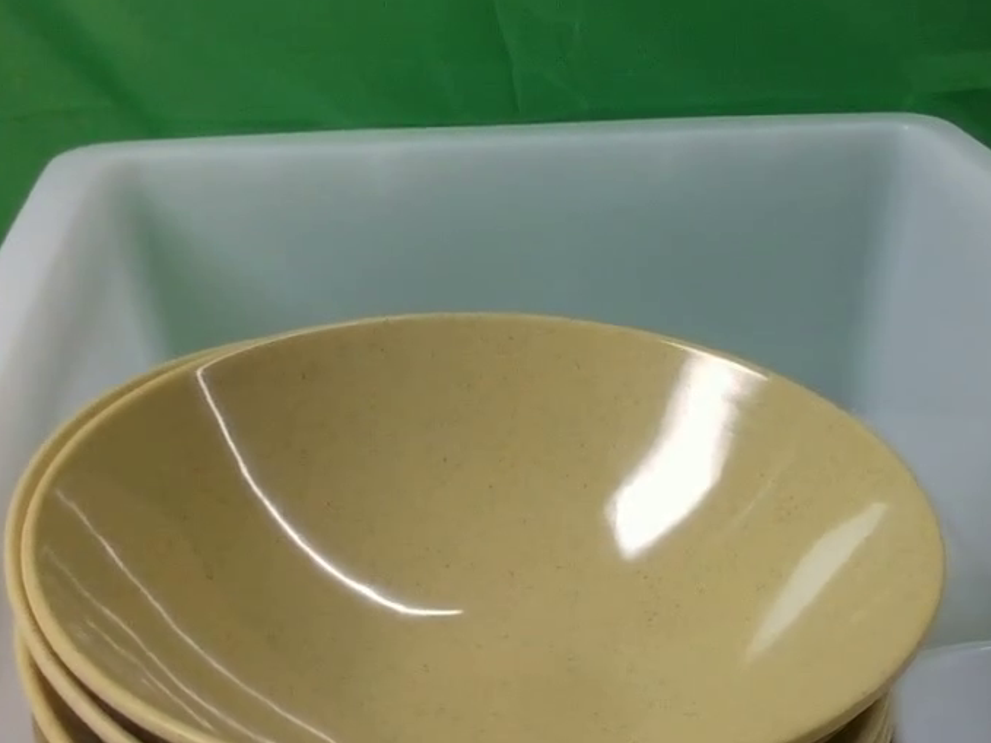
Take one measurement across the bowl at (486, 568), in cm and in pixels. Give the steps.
True size ≈ 20.6 cm
Opposite edges: (21, 576), (942, 576)
Size in the image = 942 − 21 = 921 px
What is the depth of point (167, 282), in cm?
55.7
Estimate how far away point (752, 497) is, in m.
0.389
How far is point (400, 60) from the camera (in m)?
0.585
